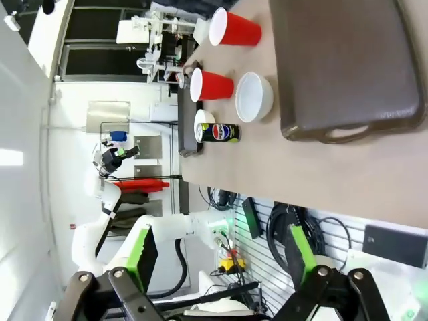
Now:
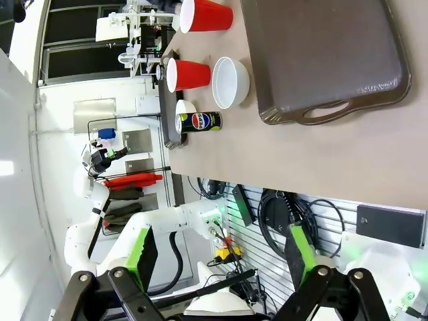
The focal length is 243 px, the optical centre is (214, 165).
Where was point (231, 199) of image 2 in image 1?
[240, 212]
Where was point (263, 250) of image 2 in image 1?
[268, 264]
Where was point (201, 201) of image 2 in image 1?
[209, 211]
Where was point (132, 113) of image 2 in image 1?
[146, 118]
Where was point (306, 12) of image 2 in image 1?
[334, 37]
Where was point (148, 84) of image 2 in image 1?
[164, 92]
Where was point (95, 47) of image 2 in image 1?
[116, 49]
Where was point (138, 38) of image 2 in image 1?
[159, 45]
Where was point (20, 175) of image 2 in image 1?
[28, 167]
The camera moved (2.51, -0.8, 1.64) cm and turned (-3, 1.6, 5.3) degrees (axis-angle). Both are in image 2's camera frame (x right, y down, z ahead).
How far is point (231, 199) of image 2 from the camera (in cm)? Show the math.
In image 1: (240, 212)
Lens distortion: small
Corrected for the turn = (240, 212) rotated by (3, -1.6, -5.3) degrees = (237, 197)
Parallax in x = 237 − 231 = 6 px, too small to triangulate
Depth by eye ≈ 96.2 cm
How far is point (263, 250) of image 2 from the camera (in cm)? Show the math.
In image 1: (268, 264)
Lens distortion: too large to triangulate
Depth by eye ≈ 78.6 cm
